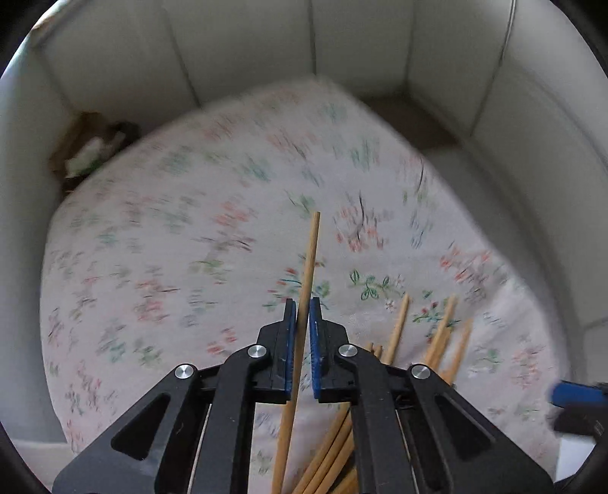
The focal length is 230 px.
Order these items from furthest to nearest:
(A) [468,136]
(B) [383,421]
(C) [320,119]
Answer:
(A) [468,136], (C) [320,119], (B) [383,421]

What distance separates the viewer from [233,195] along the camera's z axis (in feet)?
0.713

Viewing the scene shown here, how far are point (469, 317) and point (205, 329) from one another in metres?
0.218

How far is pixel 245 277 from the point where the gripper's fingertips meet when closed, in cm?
7.2

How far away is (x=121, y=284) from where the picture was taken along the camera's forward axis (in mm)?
187

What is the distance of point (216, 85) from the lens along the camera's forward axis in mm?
553

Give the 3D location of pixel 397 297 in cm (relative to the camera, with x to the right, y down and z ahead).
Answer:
(7.2, 3.7, 17.0)

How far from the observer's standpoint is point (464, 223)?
0.621 feet

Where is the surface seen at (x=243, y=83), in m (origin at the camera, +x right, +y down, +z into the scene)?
(-0.191, -0.521, 0.586)

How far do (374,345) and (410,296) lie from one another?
4.8 cm

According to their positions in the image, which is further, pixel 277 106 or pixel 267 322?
pixel 277 106

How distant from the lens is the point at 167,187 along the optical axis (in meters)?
0.230

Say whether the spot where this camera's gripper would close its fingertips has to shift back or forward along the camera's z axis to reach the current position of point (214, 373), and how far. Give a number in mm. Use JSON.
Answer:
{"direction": "back", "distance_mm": 63}

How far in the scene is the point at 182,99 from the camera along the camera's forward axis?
543 mm

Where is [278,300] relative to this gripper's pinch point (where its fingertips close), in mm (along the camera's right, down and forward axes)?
(-19, 4, 45)

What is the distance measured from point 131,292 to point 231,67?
2.217 feet

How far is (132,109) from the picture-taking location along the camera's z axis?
479 mm

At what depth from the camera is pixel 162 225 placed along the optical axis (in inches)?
8.29

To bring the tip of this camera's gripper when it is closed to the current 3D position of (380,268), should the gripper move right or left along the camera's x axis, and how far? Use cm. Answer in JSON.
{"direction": "right", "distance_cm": 6.1}

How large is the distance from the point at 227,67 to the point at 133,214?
580 millimetres

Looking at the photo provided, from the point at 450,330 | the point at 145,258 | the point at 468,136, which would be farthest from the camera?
the point at 468,136

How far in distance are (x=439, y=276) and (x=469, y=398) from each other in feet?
0.363

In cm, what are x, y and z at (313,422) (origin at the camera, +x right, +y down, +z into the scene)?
(0.6, 12.4, 13.5)

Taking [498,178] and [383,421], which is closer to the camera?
[383,421]

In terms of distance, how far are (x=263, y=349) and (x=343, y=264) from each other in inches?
4.76

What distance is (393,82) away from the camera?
2.420 feet

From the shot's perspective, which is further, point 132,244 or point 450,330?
point 132,244
